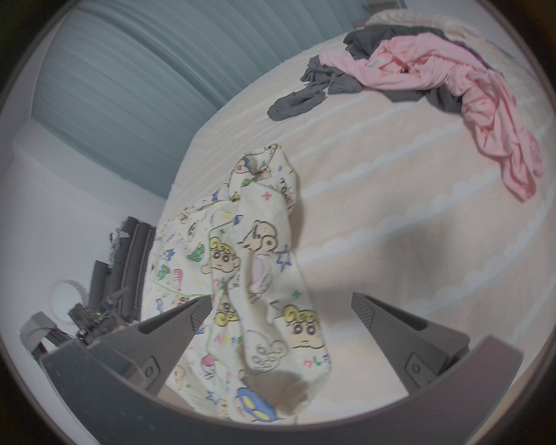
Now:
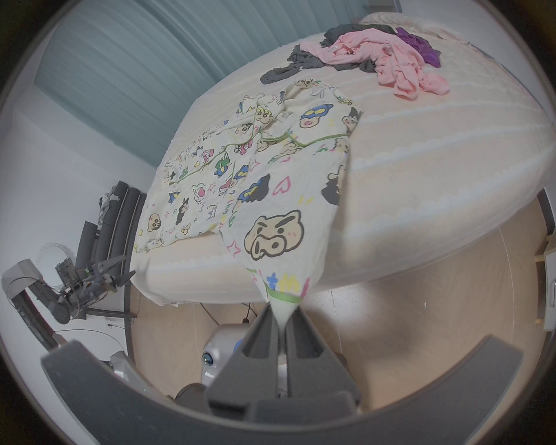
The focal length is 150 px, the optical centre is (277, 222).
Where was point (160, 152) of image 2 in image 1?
[168, 184]
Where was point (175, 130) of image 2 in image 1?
[181, 162]
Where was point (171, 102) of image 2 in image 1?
[173, 134]
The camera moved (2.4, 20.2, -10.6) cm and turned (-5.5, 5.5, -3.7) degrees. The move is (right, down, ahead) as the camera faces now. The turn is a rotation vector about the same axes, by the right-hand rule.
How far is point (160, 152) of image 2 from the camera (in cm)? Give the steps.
Match in image 1: (168, 184)
Lens distortion: too large to triangulate
Depth by eye ≈ 164.8 cm
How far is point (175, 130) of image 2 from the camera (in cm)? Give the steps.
Match in image 1: (181, 162)
Lens distortion: too large to triangulate
Depth by eye ≈ 144.9 cm
